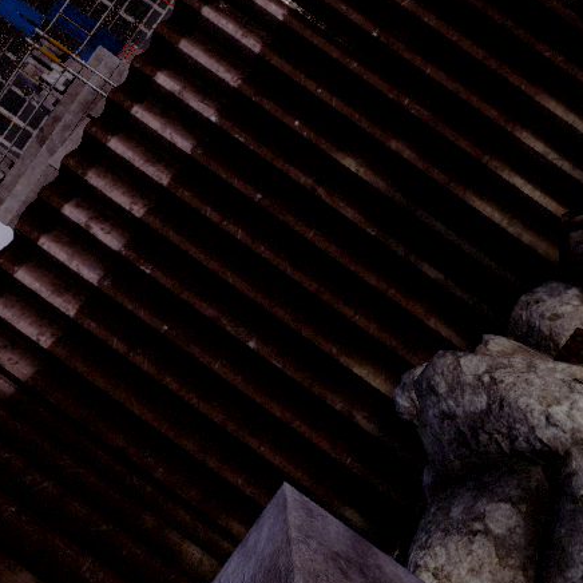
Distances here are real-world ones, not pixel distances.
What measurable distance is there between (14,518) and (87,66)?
5147 millimetres

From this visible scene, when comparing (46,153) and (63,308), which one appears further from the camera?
(46,153)

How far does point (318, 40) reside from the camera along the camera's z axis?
5.18 metres

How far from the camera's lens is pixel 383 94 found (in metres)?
5.29

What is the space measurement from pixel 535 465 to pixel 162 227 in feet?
14.2

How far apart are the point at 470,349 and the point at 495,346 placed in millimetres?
1422

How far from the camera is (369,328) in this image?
5.42m

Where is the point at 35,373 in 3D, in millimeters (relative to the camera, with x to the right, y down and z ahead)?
(-3232, 1027, 5138)

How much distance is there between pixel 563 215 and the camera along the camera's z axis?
18.1 feet

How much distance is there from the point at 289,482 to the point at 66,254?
13.1 feet

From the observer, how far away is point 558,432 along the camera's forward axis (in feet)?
10.3

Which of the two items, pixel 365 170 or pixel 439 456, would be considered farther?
pixel 365 170

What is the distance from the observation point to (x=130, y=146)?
16.7 feet

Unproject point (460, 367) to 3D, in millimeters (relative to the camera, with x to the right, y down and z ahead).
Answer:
(1389, 620, 3774)

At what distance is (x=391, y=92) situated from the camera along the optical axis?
529cm

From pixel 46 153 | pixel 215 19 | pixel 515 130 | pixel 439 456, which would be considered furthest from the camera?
pixel 46 153

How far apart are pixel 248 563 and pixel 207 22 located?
226 inches

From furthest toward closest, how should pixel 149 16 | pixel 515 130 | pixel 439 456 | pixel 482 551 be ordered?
pixel 149 16, pixel 515 130, pixel 439 456, pixel 482 551

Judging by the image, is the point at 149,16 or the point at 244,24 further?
the point at 149,16

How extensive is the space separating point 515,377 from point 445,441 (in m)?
0.78

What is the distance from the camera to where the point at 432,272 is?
545 centimetres

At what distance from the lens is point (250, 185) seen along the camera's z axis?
17.2ft

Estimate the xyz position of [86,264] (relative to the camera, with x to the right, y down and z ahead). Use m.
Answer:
(-2.58, -0.35, 5.11)
